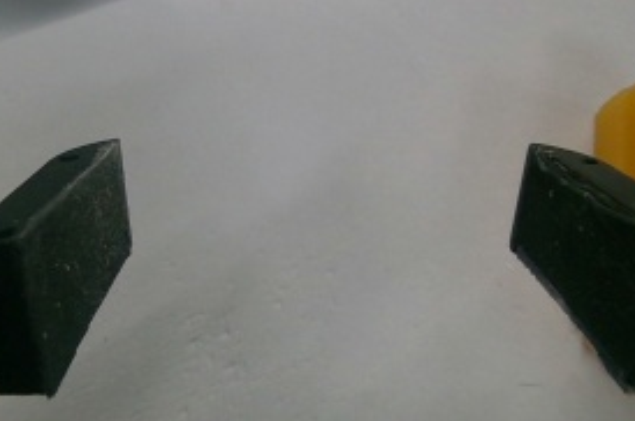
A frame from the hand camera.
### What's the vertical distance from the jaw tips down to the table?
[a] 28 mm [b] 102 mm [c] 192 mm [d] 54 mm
d

